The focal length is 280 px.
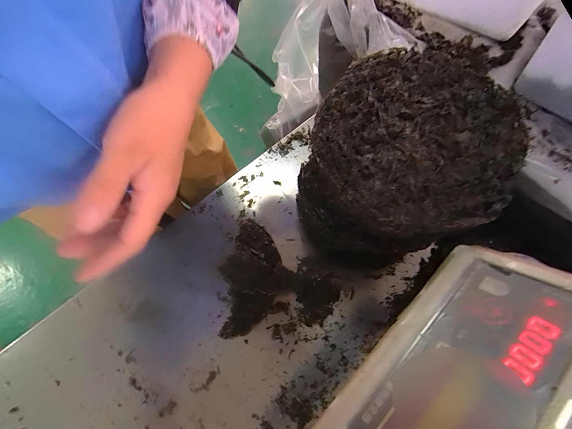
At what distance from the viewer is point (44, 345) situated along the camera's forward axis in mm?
418

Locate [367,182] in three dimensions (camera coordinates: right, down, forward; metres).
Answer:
(0.081, -0.032, 0.275)

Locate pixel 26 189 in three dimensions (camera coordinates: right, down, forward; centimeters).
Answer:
(-20.9, -2.1, 22.3)

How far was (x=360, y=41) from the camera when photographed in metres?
0.429

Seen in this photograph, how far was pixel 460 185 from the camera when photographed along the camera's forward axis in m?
0.271

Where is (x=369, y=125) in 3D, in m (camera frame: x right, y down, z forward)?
(0.086, -0.092, 0.287)

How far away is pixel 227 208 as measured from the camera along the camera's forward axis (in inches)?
19.99

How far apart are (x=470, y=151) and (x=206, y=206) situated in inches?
16.06

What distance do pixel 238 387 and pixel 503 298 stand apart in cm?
34.6

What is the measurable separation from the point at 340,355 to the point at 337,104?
0.343 m

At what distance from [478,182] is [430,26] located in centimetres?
31.1

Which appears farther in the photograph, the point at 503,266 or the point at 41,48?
the point at 503,266

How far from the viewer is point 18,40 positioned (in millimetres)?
145

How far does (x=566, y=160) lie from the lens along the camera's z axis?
333 mm

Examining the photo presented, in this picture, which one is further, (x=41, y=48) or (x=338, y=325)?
(x=338, y=325)

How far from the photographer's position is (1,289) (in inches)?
45.45

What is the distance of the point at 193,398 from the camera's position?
1.277 feet

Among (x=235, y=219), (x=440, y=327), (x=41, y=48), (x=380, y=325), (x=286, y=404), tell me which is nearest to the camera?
(x=41, y=48)

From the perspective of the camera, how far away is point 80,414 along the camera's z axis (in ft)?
1.265

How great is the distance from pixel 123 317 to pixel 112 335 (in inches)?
1.10

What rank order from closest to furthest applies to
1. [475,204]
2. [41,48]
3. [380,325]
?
[41,48], [475,204], [380,325]

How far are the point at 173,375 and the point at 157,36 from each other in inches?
16.57
